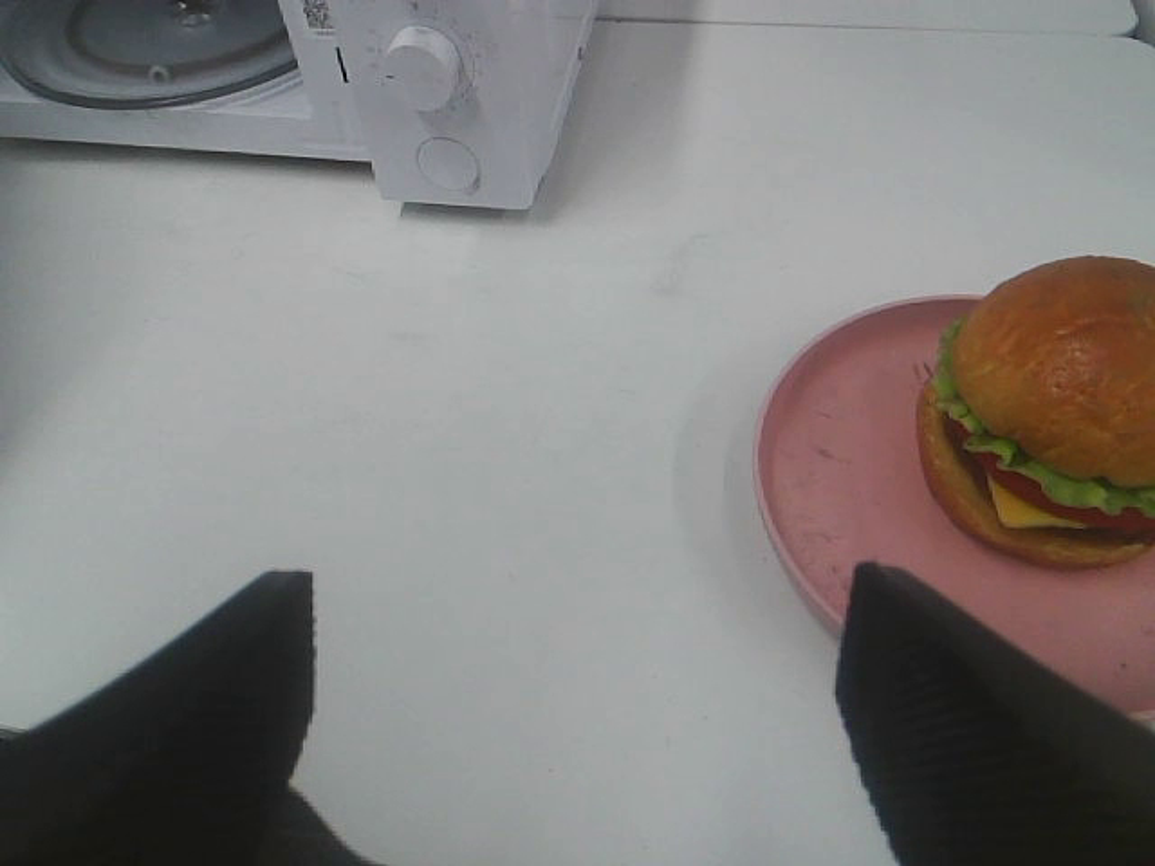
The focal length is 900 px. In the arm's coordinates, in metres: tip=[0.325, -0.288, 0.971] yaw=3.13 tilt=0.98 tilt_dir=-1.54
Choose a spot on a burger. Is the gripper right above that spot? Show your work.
Burger: pixel (1047, 414)
Spot straight below the gripper: below the image
Error right in the image ≈ 0.157 m
Error up in the image ≈ 0.132 m
Image right, in the arm's axes = (cos(yaw), sin(yaw)) = (cos(3.13), sin(3.13)) = (-1.000, 0.012)
Image up, in the arm's axes = (-sin(yaw), cos(yaw)) = (-0.012, -1.000)
Move = error right · image right + error up · image up = 0.157 · (-1.000, 0.012) + 0.132 · (-0.012, -1.000) = (-0.159, -0.130) m
Goal = tip + move = (0.325, -0.288) + (-0.159, -0.130) = (0.166, -0.418) m
Distance to move = √((-0.159)² + (-0.130)²) = 0.205 m
Lined up (within 0.02 m)? 0.205 ≥ 0.02, so no
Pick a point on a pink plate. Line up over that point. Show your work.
Pink plate: pixel (840, 451)
Spot straight below the gripper: below the image
Error right in the image ≈ 0.112 m
Error up in the image ≈ 0.173 m
Image right, in the arm's axes = (cos(yaw), sin(yaw)) = (cos(3.13), sin(3.13)) = (-1.000, 0.012)
Image up, in the arm's axes = (-sin(yaw), cos(yaw)) = (-0.012, -1.000)
Move = error right · image right + error up · image up = 0.112 · (-1.000, 0.012) + 0.173 · (-0.012, -1.000) = (-0.114, -0.172) m
Goal = tip + move = (0.325, -0.288) + (-0.114, -0.172) = (0.211, -0.460) m
Distance to move = √((-0.114)² + (-0.172)²) = 0.206 m
Lined up already (within 0.02 m)? 0.206 ≥ 0.02, so no
